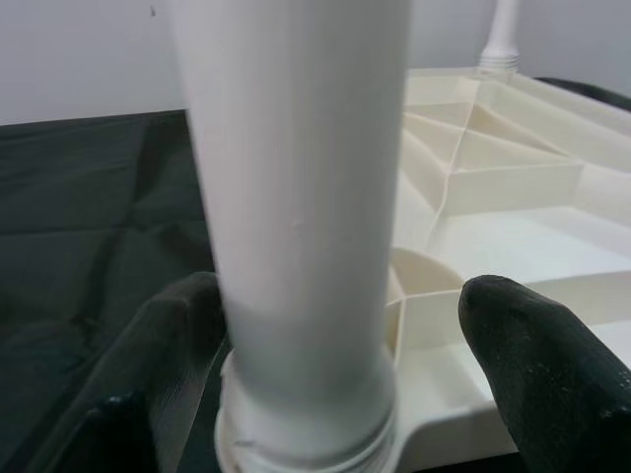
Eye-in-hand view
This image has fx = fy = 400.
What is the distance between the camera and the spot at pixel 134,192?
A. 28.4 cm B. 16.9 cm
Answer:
A
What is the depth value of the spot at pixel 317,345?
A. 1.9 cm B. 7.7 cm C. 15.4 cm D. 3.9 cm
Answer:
B
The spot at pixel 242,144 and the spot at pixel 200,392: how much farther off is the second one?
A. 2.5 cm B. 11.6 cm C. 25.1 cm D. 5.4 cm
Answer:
A
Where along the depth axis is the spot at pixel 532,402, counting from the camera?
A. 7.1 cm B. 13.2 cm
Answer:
A
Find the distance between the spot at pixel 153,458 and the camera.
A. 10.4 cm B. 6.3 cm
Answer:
B
